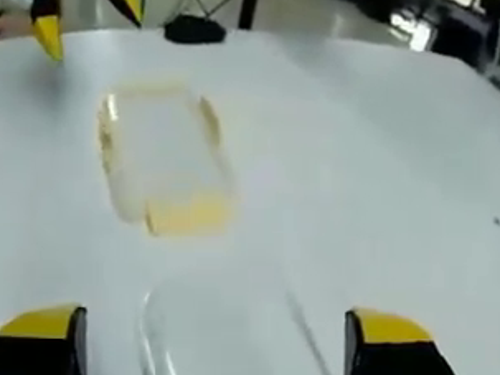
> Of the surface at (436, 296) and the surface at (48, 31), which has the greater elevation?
The surface at (48, 31)
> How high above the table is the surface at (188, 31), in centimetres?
1.6 centimeters
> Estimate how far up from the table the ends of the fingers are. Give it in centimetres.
9.0 centimeters
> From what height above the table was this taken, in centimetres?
21.3 centimeters
